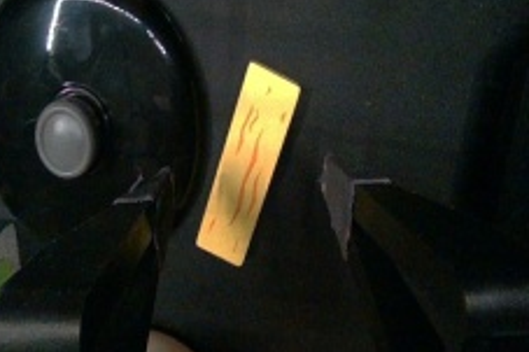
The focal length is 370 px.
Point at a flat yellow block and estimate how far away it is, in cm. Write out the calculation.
Location: (252, 131)
Endpoints: (222, 156), (273, 173)
Apparent size = √((273 - 222)² + (173 - 156)²) = 54 px
Physical size ≈ 2.5 cm
Depth = focal length × physical size / apparent size = 370 × 2.5 / 54 = 17.1 cm
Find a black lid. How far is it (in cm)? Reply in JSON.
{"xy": [78, 110], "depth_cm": 15.5}
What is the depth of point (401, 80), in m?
0.18
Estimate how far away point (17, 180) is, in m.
0.18
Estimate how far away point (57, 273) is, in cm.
7.8
